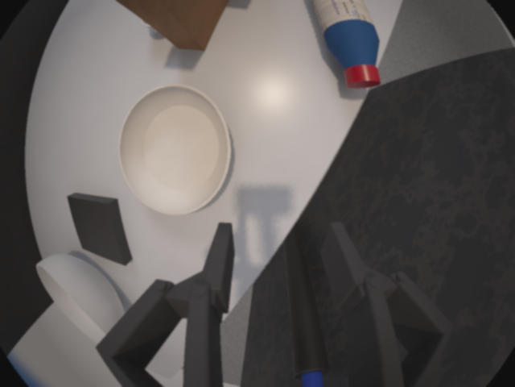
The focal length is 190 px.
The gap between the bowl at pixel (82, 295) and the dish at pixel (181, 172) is 193 mm.
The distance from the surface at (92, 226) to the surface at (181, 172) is 170 mm.
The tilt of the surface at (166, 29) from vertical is 0 deg.
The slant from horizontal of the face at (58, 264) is 82 deg.
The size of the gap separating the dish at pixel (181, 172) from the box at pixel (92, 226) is 55 mm.
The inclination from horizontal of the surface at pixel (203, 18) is 90 deg.
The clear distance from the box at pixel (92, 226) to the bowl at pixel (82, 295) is 26 mm.
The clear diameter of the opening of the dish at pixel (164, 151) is 112 mm.
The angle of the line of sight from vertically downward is 18 deg.
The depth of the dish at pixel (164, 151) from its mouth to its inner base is 24 mm.
